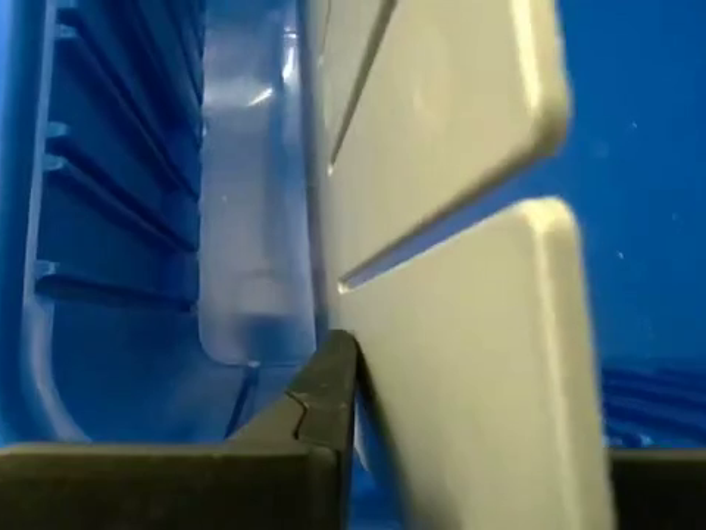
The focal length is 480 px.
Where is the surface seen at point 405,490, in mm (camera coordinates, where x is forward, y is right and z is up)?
(79, 8, -37)

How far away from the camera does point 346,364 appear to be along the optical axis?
0.275ft

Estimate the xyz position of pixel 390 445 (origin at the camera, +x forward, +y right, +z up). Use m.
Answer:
(0.080, 0.006, -0.030)

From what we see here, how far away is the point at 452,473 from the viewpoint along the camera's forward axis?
0.059m

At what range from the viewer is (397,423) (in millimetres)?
76

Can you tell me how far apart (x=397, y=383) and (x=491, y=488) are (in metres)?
0.026

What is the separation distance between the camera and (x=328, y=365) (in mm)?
83

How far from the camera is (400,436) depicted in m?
0.076

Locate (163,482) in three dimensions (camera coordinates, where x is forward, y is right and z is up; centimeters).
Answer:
(3.3, -1.4, -1.6)

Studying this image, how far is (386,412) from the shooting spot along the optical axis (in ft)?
0.265

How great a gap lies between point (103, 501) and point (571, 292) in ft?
0.127

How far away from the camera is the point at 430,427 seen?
66 millimetres

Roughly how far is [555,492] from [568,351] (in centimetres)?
1.2

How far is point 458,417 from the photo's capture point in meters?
0.054

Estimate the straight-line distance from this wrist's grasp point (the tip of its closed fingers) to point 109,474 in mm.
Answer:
80

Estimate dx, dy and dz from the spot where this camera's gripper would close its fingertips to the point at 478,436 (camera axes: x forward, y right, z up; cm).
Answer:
(-6.0, 1.0, 0.2)

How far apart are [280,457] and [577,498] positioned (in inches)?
0.90

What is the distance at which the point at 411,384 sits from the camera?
0.070 meters

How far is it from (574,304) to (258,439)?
39 mm
